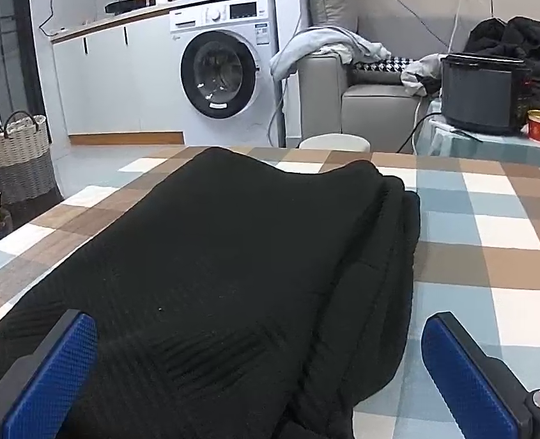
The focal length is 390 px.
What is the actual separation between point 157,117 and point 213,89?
69.2 cm

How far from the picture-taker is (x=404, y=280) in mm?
284

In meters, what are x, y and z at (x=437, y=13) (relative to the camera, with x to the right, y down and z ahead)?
(1.333, -1.599, 2.552)

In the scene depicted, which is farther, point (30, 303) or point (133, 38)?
point (133, 38)

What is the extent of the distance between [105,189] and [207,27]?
2170mm

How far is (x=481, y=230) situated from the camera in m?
0.40

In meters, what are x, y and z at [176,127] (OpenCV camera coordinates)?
(-0.734, -0.722, 2.962)

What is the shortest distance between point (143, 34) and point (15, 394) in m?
3.17

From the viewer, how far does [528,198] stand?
445 millimetres

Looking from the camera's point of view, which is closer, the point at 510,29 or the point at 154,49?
the point at 510,29

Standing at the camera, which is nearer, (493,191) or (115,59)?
(493,191)

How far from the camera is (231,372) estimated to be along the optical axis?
19.7 centimetres

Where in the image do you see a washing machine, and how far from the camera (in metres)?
[226, 73], 2.477 metres

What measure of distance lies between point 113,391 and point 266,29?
239.8cm

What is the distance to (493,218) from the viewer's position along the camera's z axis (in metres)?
0.41

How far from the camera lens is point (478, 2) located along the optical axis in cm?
241.6

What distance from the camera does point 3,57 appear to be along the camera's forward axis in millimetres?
2875

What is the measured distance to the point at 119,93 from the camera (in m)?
3.04
